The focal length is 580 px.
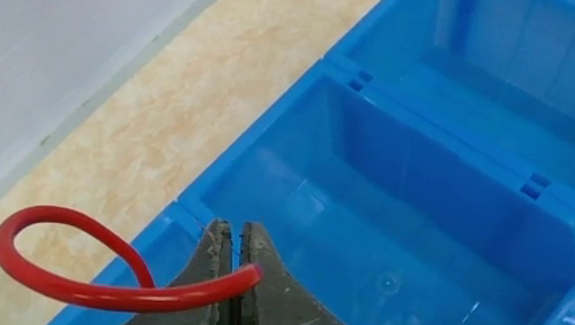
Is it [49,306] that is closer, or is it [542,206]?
[542,206]

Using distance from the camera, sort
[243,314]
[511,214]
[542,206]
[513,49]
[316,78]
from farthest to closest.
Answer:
1. [513,49]
2. [316,78]
3. [511,214]
4. [542,206]
5. [243,314]

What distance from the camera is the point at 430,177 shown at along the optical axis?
0.429 meters

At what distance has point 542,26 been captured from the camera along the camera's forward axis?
46.5 centimetres

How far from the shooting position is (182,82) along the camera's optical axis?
0.586 metres

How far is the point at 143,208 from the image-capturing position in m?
0.518

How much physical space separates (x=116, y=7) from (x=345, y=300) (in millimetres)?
362

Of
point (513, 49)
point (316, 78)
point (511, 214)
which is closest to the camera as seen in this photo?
point (511, 214)

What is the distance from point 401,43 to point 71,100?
1.090 feet

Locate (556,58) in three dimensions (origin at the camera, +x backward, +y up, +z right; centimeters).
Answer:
(-47.7, 8.2, 21.2)

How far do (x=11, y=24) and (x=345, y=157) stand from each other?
0.316m

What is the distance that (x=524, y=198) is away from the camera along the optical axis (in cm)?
36.7

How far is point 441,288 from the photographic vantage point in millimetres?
452

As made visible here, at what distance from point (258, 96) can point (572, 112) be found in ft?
0.900

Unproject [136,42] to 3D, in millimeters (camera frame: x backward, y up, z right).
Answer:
(-616, 130, -164)

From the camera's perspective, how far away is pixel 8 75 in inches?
20.45

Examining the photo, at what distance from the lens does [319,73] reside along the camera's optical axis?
0.429 metres

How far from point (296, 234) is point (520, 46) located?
241mm

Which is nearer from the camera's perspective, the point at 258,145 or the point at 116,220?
the point at 258,145

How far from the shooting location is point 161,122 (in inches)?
22.18

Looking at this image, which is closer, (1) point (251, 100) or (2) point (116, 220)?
(2) point (116, 220)

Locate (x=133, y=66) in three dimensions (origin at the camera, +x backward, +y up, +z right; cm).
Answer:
(-60.6, 10.2, -16.5)

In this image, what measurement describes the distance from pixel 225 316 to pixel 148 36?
0.577m
